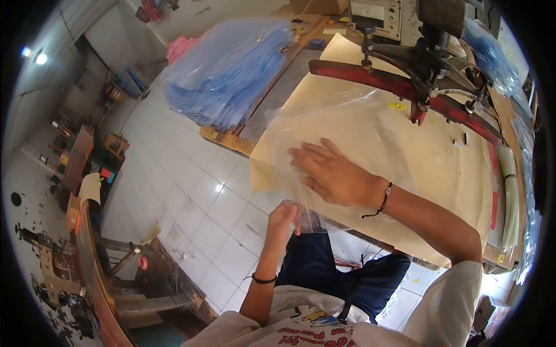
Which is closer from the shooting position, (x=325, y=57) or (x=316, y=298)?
(x=316, y=298)

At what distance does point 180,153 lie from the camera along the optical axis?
5.671 feet

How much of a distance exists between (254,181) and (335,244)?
2.814 feet

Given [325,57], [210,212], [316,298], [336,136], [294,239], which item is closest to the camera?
[336,136]

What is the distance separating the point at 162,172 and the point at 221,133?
5.649 ft

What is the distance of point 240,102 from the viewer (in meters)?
0.407

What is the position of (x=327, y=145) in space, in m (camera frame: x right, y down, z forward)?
(0.101, -0.048, 0.329)

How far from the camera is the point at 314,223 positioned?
0.339 m

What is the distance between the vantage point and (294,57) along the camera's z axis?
0.495m

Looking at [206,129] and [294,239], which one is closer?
[206,129]

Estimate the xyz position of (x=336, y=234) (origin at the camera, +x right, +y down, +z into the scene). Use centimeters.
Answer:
(39.2, 40.3, 102.1)

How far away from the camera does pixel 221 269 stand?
1129 mm

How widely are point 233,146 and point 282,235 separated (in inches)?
9.30

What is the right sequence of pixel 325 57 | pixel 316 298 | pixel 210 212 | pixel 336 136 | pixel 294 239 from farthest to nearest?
pixel 210 212, pixel 294 239, pixel 325 57, pixel 316 298, pixel 336 136

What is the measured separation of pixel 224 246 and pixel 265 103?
44.43 inches

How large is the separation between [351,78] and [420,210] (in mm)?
281

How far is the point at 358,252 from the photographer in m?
0.922

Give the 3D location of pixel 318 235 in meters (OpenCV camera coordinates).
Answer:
(0.156, 0.233, 0.590)

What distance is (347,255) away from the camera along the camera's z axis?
956mm

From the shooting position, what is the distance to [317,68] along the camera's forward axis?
33.2 cm

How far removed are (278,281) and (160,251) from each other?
1.430 meters

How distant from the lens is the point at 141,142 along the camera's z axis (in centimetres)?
215.4
